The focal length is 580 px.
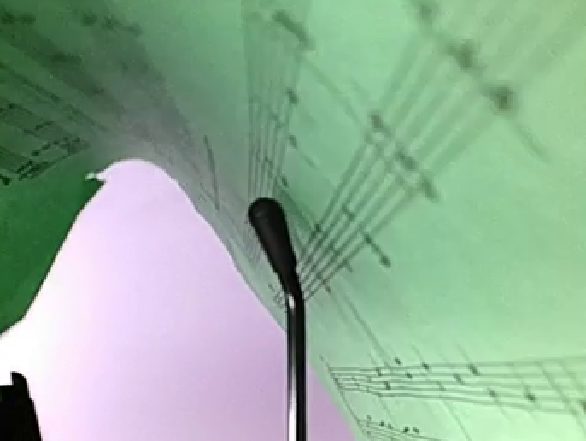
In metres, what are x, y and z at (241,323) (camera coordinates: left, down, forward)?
(0.049, 0.098, 0.542)

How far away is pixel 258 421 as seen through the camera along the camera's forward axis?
527mm

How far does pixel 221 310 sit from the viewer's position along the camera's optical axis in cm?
53.9

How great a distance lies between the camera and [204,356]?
528mm

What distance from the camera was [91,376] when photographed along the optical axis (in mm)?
501

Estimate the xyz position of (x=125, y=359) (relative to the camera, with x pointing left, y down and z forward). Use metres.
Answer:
(0.155, 0.128, 0.511)

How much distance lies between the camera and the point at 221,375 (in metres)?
0.528

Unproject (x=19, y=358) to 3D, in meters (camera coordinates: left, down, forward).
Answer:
(0.254, 0.127, 0.488)

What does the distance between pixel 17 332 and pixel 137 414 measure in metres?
0.136

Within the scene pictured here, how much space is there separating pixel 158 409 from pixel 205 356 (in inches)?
2.67

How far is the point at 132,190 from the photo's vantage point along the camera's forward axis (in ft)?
1.777

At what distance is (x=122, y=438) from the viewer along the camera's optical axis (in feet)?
1.630

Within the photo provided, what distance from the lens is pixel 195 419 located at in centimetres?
51.5

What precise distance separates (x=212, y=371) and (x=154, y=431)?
3.13 inches

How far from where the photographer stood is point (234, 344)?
0.537 metres
